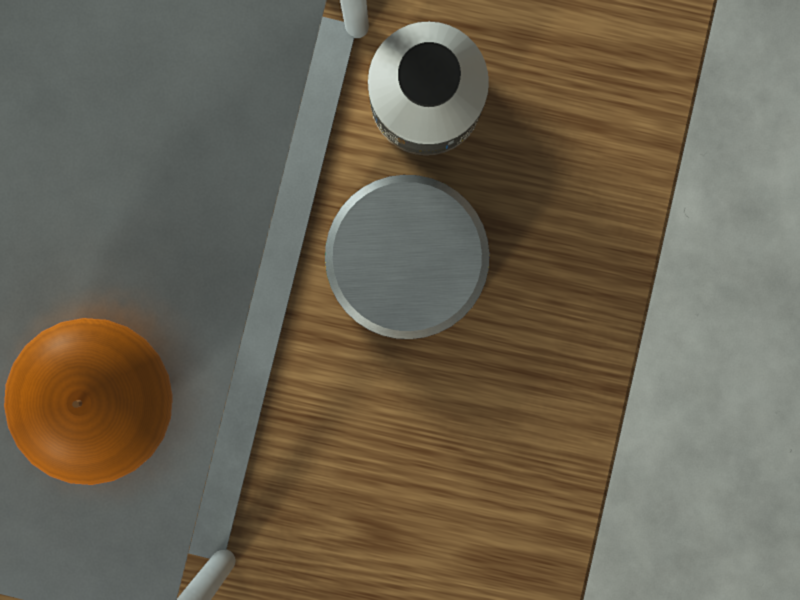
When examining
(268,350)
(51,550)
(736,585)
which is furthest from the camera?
(736,585)

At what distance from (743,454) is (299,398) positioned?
89.9cm

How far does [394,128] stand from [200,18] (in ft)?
0.79

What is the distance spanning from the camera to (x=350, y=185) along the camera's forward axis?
134.6cm

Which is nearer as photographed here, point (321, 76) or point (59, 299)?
point (59, 299)

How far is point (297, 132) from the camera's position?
4.398 ft

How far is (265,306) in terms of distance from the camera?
1.34 metres

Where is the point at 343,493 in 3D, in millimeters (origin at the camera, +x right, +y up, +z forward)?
(-30, -102, 1344)

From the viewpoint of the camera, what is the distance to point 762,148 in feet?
7.13

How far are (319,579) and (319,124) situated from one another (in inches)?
9.46

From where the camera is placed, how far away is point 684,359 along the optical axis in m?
2.17

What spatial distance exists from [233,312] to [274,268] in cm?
32.1

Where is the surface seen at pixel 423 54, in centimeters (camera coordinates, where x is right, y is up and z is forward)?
(1.1, 11.7, 120.8)

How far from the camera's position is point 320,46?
4.400 ft

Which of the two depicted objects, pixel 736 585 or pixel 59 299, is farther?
pixel 736 585

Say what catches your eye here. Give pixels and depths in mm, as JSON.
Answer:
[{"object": "bottle", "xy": [427, 87], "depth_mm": 1208}]

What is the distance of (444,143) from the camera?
1274 mm

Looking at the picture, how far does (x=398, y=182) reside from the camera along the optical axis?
1.31m
